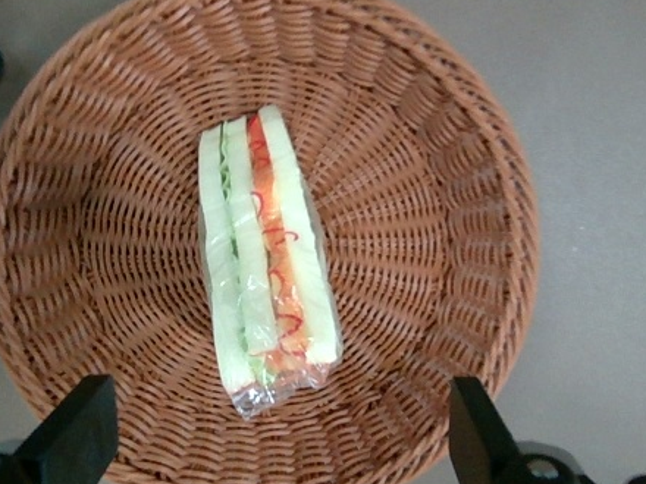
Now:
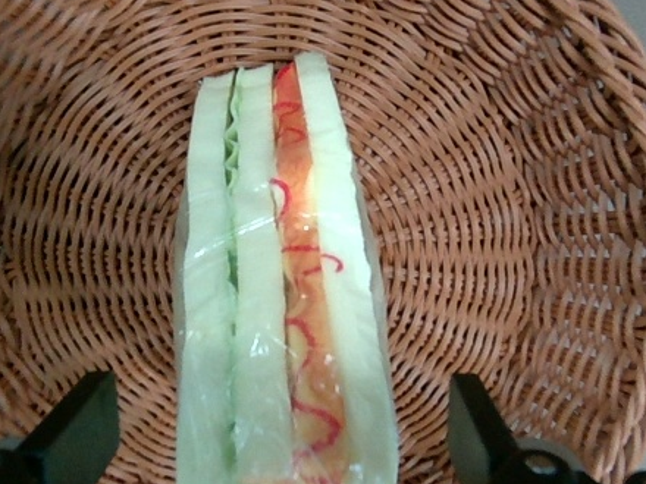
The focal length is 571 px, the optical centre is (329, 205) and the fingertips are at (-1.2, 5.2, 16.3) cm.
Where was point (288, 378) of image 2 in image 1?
[271, 301]
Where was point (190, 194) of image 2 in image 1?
[203, 207]
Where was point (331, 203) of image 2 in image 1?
[288, 201]
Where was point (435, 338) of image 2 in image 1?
[383, 283]
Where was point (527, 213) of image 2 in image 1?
[436, 189]
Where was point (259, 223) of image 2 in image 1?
[246, 218]
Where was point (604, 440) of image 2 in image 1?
[496, 332]
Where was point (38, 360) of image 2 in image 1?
[118, 335]
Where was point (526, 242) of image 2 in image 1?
[438, 210]
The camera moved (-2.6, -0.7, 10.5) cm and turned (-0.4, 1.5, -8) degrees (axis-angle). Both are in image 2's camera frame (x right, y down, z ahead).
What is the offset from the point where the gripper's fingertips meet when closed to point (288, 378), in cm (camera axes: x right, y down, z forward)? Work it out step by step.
Match in image 1: (271, 301)
Lens distortion: small
With the camera's turn undone = (271, 301) rotated by (0.4, -1.5, 8) degrees = (243, 287)
Shift in y = 287 - 378 = -91 px
Pixels from centre = 287 - 205 = 82 px
Depth = (focal length * move down - pixels from centre * move ahead) / shift = (571 * (-0.7) - 82 * 10.5) / (-91) = (-399.7 - 861) / (-91) = -1260.7 / (-91) = 13.9 cm
Right of the camera = (x - centre x) * depth / focal length = (288 - 329) * 13.9 / 571 = -1.0 cm
Down from the camera = (y - centre y) * depth / focal length = (378 - 205) * 13.9 / 571 = 4.2 cm
Offset = (right, down, depth) - fingertips = (-1.0, 4.2, 13.9) - (-1.2, 5.2, 16.3) = (0.2, -1.0, -2.4) cm
Between the fingers? maybe
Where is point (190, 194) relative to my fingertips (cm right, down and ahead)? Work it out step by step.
Match in image 1: (203, 207)
Lens distortion: small
With the camera's turn undone = (203, 207) rotated by (0.4, -1.5, 8) degrees = (188, 184)
Shift in y = 184 - 194 = -10 px
Pixels from centre = 184 - 205 = -21 px
Depth = (focal length * move down - pixels from centre * move ahead) / shift = (571 * (-0.7) - (-21) * 10.5) / (-10) = (-399.7 - (-220.5)) / (-10) = -179.2 / (-10) = 17.9 cm
Right of the camera = (x - centre x) * depth / focal length = (190 - 329) * 17.9 / 571 = -4.4 cm
Down from the camera = (y - centre y) * depth / focal length = (194 - 205) * 17.9 / 571 = -0.3 cm
Offset = (right, down, depth) - fingertips = (-4.4, -0.3, 17.9) - (-1.2, 5.2, 16.3) = (-3.2, -5.5, 1.6) cm
Between the fingers? no
